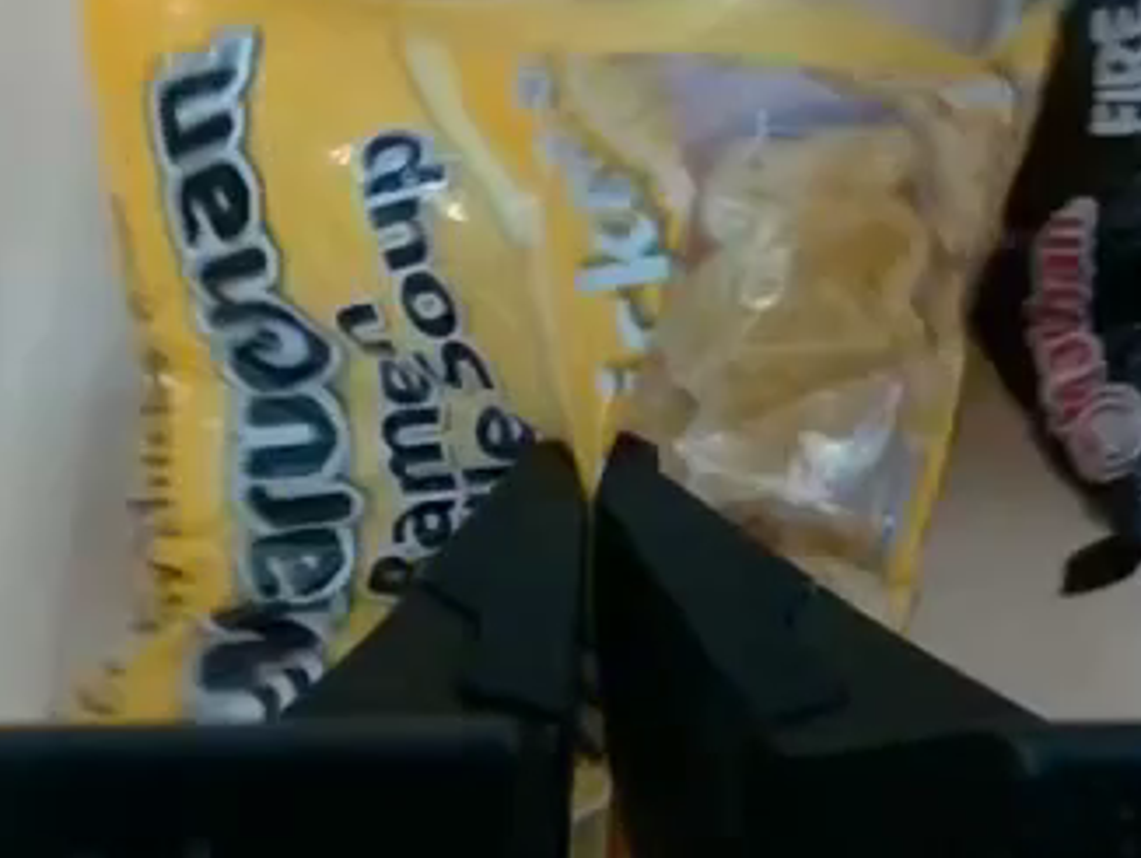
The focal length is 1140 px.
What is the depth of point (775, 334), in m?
0.11
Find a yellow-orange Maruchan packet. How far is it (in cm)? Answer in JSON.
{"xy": [481, 204], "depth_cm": 11.3}
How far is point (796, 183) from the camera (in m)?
0.11
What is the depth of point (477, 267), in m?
0.11
